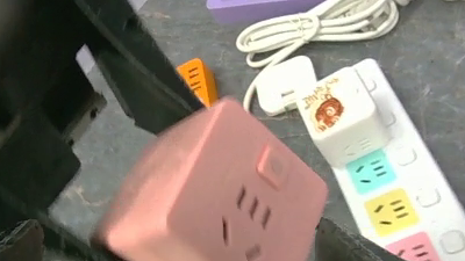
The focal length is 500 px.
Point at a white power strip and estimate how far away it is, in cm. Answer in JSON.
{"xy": [405, 207], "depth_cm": 40.8}
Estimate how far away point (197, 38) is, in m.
0.662
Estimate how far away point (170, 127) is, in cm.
22.3
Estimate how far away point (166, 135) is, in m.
0.204
